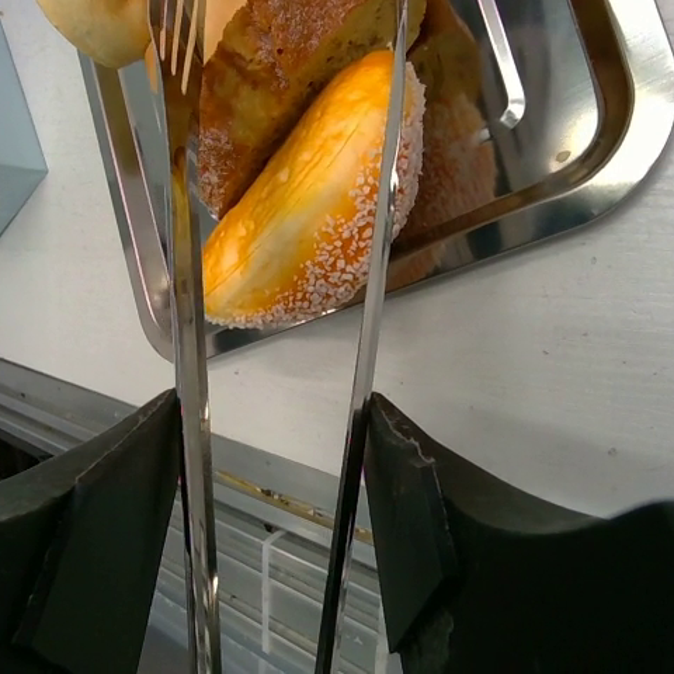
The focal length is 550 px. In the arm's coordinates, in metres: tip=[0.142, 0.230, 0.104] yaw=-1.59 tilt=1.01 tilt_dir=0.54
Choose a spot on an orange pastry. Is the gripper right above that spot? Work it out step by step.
Orange pastry: pixel (285, 259)
Spot straight below the gripper: (427, 373)
Offset right in the picture ≈ -0.022 m
Offset up in the picture ≈ 0.042 m
Picture right, in the arm's axes = (cos(yaw), sin(yaw)) = (cos(-1.59), sin(-1.59)) = (-0.019, -1.000)
Picture up, in the arm's axes = (-sin(yaw), cos(yaw)) = (1.000, -0.019)
Move = offset right * picture right + offset up * picture up = -0.022 * (-0.019, -1.000) + 0.042 * (1.000, -0.019) = (0.042, 0.021) m
New position = tip + move = (0.142, 0.230) + (0.042, 0.021) = (0.184, 0.251) m
Distance to move = sqrt(0.042^2 + 0.021^2) = 0.047 m
Lined up (within 0.02 m)? 0.047 >= 0.02, so no
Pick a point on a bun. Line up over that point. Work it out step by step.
Bun: pixel (282, 49)
Spot straight below the gripper: (427, 373)
Offset right in the picture ≈ -0.018 m
Offset up in the picture ≈ 0.106 m
Picture right, in the arm's axes = (cos(yaw), sin(yaw)) = (cos(-1.59), sin(-1.59)) = (-0.019, -1.000)
Picture up, in the arm's axes = (-sin(yaw), cos(yaw)) = (1.000, -0.019)
Move = offset right * picture right + offset up * picture up = -0.018 * (-0.019, -1.000) + 0.106 * (1.000, -0.019) = (0.106, 0.016) m
New position = tip + move = (0.142, 0.230) + (0.106, 0.016) = (0.248, 0.246) m
Distance to move = sqrt(0.106^2 + 0.016^2) = 0.107 m
Lined up to begin with (within 0.02 m)? 0.107 >= 0.02, so no
